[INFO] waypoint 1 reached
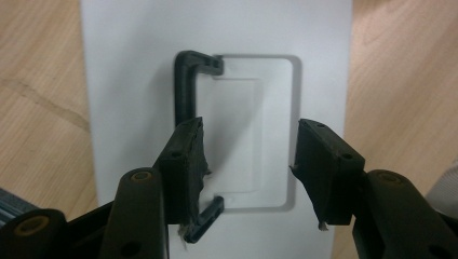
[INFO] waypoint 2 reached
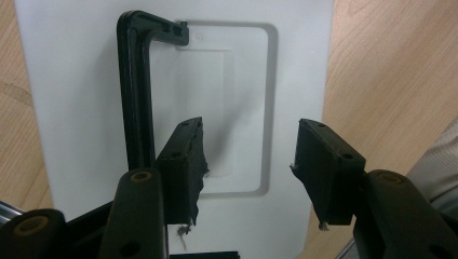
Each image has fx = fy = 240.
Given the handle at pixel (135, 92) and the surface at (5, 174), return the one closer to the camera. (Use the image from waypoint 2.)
the handle at pixel (135, 92)
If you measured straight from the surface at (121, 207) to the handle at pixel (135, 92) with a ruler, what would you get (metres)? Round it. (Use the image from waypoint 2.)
Close to 0.05 meters.
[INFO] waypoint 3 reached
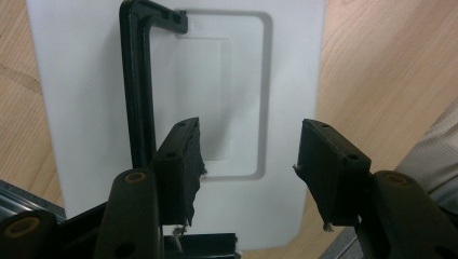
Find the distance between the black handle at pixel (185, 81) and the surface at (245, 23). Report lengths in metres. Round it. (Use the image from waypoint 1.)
They're about 0.07 meters apart.
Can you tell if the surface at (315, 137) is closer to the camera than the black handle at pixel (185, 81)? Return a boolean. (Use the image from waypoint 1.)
true
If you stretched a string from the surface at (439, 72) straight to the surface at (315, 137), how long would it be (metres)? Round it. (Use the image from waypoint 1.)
Straight line: 0.17 meters.
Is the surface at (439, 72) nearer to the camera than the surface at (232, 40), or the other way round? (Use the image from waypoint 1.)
Going with the surface at (232, 40).
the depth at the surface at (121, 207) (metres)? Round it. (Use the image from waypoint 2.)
It's roughly 0.06 meters from the lens.
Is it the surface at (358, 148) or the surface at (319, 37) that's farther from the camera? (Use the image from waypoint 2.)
It would be the surface at (358, 148).
